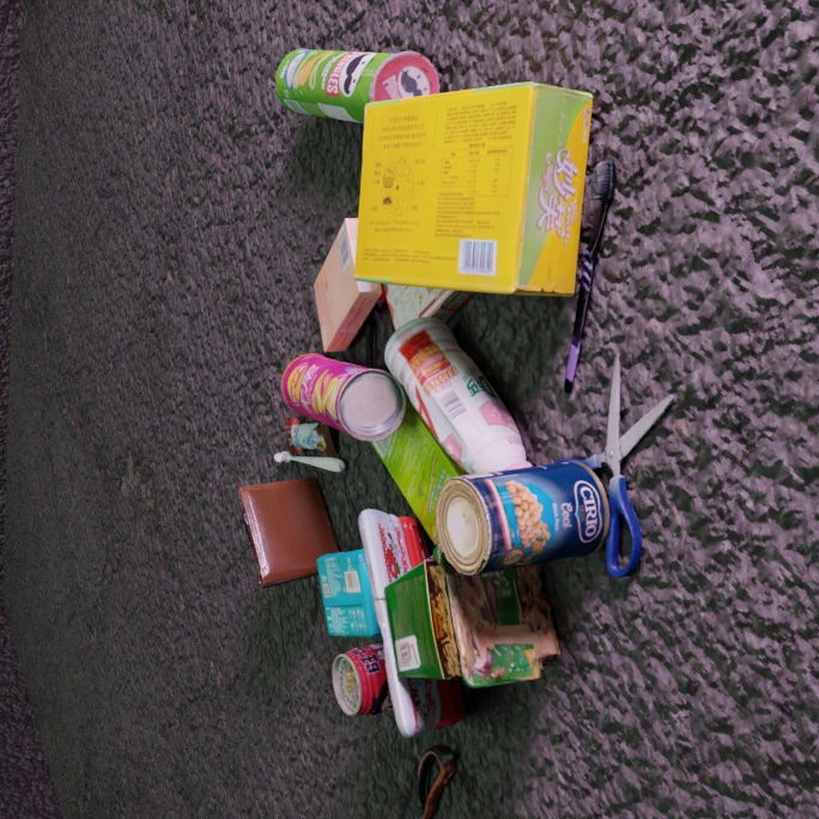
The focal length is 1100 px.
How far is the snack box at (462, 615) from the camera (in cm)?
92.2
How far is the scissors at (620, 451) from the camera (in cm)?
83.6
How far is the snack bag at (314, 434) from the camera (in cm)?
129.9
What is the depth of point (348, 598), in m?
1.16
